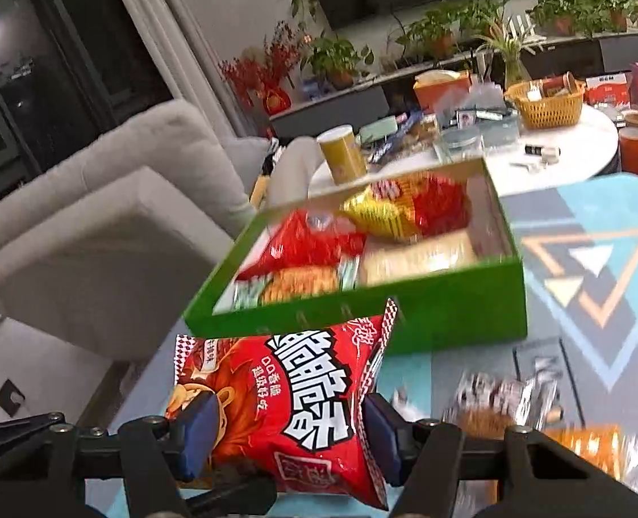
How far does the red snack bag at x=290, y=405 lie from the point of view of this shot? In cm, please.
about 13.1 cm
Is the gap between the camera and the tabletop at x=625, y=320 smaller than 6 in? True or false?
false
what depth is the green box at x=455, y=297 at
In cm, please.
about 27.7 cm
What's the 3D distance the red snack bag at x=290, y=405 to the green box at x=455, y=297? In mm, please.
about 180 mm
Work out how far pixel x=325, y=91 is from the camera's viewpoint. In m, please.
about 2.347 m
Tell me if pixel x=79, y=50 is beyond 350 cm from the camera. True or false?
false
